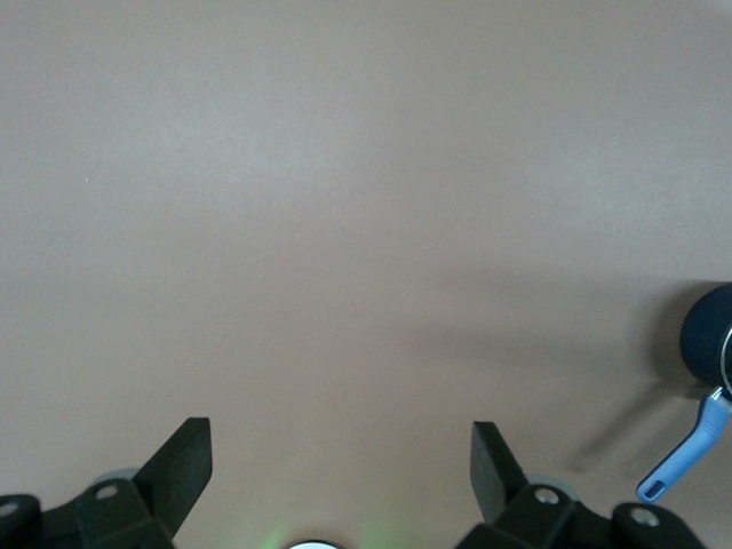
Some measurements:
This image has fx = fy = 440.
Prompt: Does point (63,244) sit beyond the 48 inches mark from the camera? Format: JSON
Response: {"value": false}

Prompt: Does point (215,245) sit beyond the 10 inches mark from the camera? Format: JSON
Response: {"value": true}

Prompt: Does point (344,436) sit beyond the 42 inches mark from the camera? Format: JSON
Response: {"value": false}

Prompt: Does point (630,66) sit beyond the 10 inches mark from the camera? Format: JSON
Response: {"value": true}

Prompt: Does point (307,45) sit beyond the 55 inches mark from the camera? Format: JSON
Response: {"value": false}

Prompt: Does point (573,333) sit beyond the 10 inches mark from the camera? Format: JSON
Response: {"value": true}

